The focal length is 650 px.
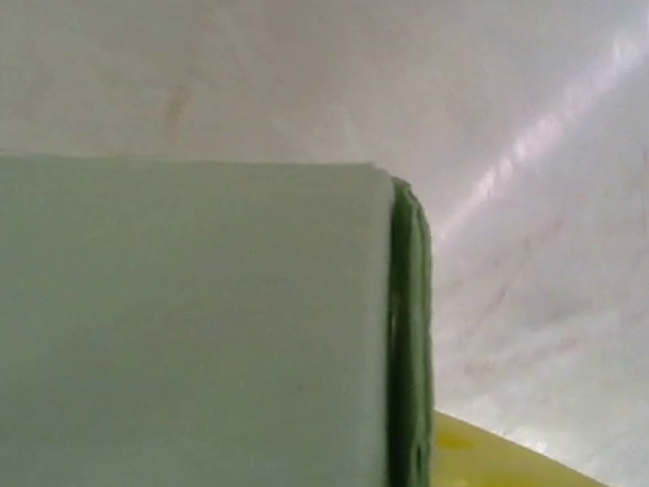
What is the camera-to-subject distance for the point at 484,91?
0.398 feet

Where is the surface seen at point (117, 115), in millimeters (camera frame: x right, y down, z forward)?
(-43, -27, 135)

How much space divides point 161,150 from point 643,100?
9.8 cm

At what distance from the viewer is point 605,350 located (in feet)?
0.528

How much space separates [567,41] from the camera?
11.3 centimetres

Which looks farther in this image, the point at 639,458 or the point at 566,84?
the point at 639,458

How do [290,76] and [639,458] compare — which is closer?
[290,76]

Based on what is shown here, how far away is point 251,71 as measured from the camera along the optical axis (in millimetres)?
125

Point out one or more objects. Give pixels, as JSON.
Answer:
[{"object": "green wall", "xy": [117, 361]}]

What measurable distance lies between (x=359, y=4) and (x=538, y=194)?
0.181 feet

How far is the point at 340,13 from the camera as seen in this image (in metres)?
0.116

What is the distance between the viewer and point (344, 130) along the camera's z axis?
13.1cm

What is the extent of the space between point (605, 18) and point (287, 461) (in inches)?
3.61

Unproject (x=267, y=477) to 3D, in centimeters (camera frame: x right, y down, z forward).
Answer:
(-0.6, 2.6, 7.4)

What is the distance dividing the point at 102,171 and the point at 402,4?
2.68 inches

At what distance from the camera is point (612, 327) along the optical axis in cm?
15.6

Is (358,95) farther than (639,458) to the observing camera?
No

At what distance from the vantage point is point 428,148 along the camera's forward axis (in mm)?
131
